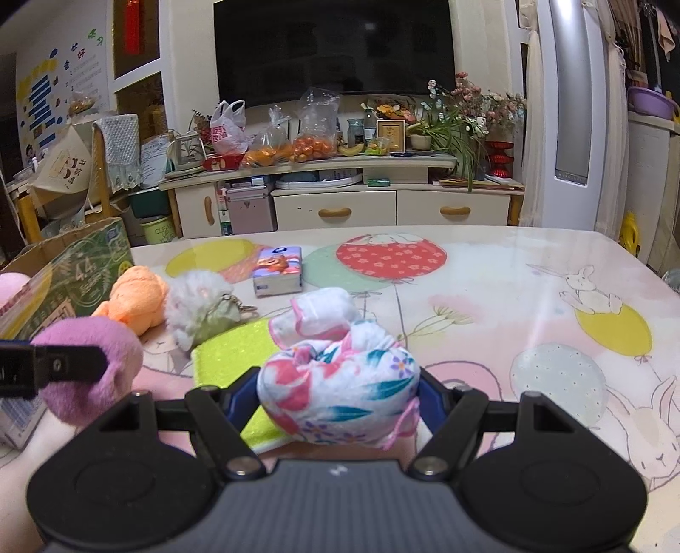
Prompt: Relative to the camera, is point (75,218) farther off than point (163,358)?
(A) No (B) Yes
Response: B

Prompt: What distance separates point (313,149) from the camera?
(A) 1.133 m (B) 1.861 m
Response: A

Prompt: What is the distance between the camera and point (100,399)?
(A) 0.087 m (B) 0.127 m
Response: B

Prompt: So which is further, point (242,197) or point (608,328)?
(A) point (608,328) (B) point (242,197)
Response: B

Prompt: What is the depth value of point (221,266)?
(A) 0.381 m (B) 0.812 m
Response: A

